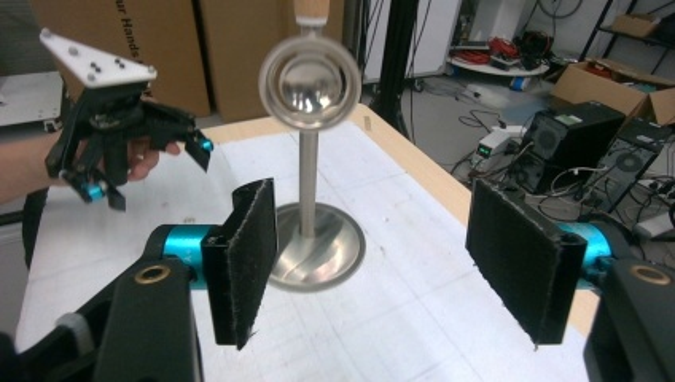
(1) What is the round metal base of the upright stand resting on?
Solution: The white-topped table
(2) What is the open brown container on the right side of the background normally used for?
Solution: It is a cardboard box, normally used for storing or shipping things.
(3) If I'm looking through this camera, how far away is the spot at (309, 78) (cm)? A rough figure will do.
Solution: That's 28 centimetres.
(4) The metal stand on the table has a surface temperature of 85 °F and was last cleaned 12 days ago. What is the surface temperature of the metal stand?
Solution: 85 °F
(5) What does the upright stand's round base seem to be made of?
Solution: Shiny metal
